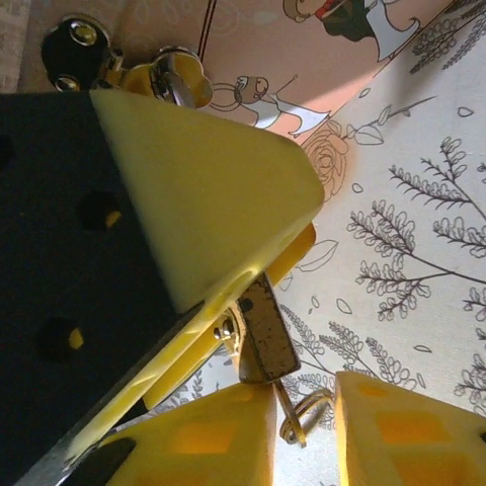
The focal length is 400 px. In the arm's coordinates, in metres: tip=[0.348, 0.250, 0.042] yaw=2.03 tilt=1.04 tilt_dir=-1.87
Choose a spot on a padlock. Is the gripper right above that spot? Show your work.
Padlock: pixel (262, 328)
Where the gripper would land: (305, 393)
Gap right in the image ≈ 0.012 m (as if seen from straight overhead; perspective puts the point's pixel left of the landing spot)
Gap up in the image ≈ 0.015 m
Image right, in the arm's axes = (cos(yaw), sin(yaw)) = (cos(2.03), sin(2.03)) = (-0.443, 0.896)
Image up, in the arm's axes = (-sin(yaw), cos(yaw)) = (-0.896, -0.443)
Move = gap right × image right + gap up × image up = 0.012 × (-0.443, 0.896) + 0.015 × (-0.896, -0.443) = (-0.019, 0.004) m
Target = tip + move = (0.348, 0.250) + (-0.019, 0.004) = (0.329, 0.254) m
Length of the move = √((-0.019)² + 0.004²) = 0.019 m
Lined up (within 0.02 m)? 0.019 < 0.02, so yes
